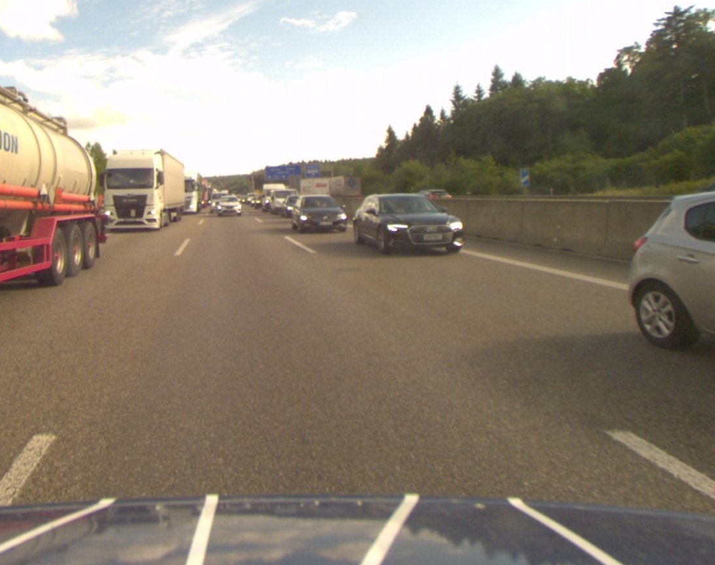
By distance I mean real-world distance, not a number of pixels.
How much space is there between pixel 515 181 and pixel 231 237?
161ft

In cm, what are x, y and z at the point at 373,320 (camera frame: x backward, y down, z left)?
(-790, 46, -9)

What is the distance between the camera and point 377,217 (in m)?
15.7

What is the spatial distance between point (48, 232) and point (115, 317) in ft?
8.89

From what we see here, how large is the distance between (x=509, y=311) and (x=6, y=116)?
822 cm

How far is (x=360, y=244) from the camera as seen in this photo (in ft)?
58.4

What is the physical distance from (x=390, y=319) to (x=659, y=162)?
185 ft

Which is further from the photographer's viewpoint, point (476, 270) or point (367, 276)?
point (476, 270)

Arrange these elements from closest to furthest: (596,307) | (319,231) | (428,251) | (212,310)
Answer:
(212,310), (596,307), (428,251), (319,231)

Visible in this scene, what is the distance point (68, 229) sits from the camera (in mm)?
10300

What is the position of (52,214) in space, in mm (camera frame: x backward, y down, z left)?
(-9414, -1133, 5394)

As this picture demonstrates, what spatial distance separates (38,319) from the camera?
7.63m

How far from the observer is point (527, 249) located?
16.6 meters

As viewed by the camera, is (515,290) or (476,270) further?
(476,270)

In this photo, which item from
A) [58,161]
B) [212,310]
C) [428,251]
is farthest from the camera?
[428,251]

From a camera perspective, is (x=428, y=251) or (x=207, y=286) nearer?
(x=207, y=286)

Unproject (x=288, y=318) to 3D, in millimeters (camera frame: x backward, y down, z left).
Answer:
(-7940, 465, 990)

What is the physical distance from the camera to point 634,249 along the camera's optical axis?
21.4ft

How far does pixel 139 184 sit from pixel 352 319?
20067 millimetres

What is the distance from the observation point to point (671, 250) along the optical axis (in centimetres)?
628

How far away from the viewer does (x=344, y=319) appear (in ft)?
25.9

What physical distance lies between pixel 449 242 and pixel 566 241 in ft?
9.61

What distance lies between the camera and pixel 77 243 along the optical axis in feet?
35.8
